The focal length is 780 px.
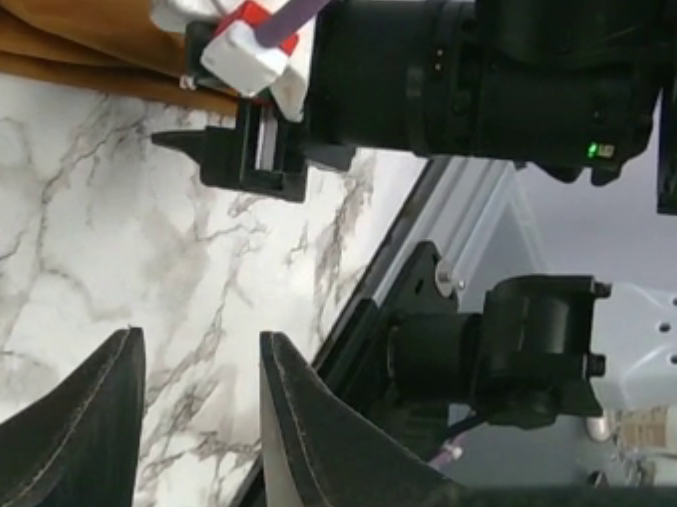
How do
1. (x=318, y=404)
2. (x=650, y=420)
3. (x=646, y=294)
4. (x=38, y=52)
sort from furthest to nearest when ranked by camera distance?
(x=650, y=420) → (x=646, y=294) → (x=38, y=52) → (x=318, y=404)

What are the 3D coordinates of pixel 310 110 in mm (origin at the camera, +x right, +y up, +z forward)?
(-11, 53, 291)

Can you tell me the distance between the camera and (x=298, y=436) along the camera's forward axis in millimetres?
93

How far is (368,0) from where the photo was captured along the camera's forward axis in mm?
295

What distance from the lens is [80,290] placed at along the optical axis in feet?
1.14

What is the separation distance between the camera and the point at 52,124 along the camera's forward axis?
340mm

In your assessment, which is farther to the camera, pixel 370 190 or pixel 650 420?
pixel 650 420

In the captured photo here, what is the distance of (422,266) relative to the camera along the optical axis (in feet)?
2.01

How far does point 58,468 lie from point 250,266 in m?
0.37

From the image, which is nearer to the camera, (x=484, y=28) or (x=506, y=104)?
(x=484, y=28)

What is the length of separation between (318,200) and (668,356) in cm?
22.0

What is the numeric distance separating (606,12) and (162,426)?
27.1 cm

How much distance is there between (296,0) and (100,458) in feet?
0.50

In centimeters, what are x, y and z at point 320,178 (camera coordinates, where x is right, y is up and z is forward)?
(-1.3, 4.9, 51.8)

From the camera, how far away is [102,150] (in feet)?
1.20

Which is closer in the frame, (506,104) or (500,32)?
(500,32)

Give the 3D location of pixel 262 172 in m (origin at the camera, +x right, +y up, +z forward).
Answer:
(-0.029, 0.030, 0.290)

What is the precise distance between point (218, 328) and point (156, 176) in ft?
0.30

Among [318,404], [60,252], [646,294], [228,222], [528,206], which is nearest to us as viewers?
[318,404]

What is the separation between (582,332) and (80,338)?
288mm

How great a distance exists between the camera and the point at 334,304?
0.52m

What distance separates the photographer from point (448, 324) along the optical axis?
0.54 m

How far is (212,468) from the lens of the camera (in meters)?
0.41
